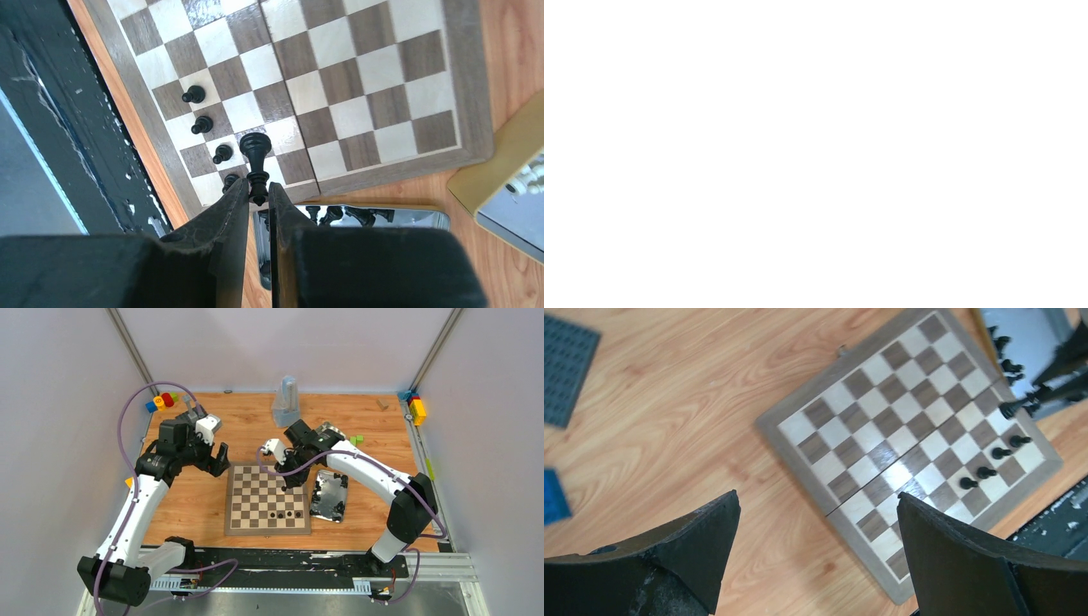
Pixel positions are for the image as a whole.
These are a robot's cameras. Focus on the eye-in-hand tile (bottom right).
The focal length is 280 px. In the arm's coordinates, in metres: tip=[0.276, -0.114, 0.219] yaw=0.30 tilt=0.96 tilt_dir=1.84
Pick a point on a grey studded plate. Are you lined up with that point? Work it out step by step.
Grey studded plate: pixel (566, 366)
Where the gripper would land if lowered straight down: (811, 490)
Gap right in the picture ≈ -0.297 m
Gap up in the picture ≈ 0.145 m
Picture right, in the arm's axes = (cos(yaw), sin(yaw)) = (cos(0.30), sin(0.30)) = (0.955, 0.296)
Picture up, in the arm's axes = (-sin(yaw), cos(yaw)) = (-0.296, 0.955)
Move = gap right · picture right + gap up · picture up = -0.297 · (0.955, 0.296) + 0.145 · (-0.296, 0.955) = (-0.327, 0.051) m
New position = tip + move = (0.276, -0.114) + (-0.327, 0.051) = (-0.051, -0.063) m
Distance to move = √((-0.327)² + 0.051²) = 0.331 m
Lined up (within 0.02 m)? 0.331 ≥ 0.02, so no
